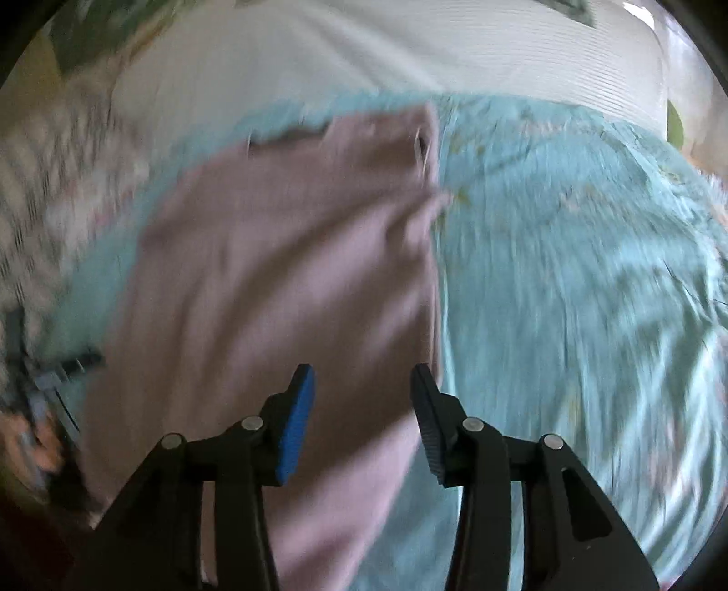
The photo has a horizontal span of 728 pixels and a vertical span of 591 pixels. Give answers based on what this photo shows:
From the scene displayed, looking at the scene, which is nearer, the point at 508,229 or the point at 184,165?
the point at 508,229

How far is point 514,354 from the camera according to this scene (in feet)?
0.511

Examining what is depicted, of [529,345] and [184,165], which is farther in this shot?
[184,165]

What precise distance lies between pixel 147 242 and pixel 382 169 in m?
0.338

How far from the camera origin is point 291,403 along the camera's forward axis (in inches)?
3.55

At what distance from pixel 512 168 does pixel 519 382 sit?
9.64 inches

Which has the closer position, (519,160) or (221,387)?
(221,387)

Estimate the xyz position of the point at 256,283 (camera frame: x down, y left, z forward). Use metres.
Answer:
(-0.016, 0.096, 0.246)

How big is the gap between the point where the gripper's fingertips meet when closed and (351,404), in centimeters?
4.2

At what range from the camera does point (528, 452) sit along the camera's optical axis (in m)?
0.066

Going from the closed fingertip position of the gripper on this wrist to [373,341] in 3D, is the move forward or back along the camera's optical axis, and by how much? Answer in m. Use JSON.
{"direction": "forward", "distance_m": 0.055}

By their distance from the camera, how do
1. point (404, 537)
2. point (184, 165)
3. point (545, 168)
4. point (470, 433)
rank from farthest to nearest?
point (184, 165)
point (545, 168)
point (404, 537)
point (470, 433)

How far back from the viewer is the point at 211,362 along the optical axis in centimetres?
20.2

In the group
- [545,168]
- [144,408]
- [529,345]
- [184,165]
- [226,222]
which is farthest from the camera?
[184,165]

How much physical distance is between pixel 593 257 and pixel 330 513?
0.269 m

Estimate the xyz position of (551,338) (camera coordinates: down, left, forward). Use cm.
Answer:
(2.5, -12.6, 15.3)

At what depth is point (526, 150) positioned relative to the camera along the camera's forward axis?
0.273 metres

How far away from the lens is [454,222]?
0.787ft

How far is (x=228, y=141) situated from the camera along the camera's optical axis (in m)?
0.498

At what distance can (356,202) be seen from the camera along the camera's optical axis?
276 millimetres

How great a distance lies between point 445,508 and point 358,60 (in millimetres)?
622

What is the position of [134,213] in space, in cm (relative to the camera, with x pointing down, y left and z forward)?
(-21.2, 54.8, 49.1)

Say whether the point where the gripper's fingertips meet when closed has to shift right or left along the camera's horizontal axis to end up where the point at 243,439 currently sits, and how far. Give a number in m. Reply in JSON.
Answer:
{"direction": "left", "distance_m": 0.036}

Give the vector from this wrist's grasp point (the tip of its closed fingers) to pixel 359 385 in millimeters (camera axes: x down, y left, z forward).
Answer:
(16, 2, 39)

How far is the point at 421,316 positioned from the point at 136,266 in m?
0.357

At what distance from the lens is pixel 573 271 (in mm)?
174

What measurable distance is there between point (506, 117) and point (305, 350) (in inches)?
17.24
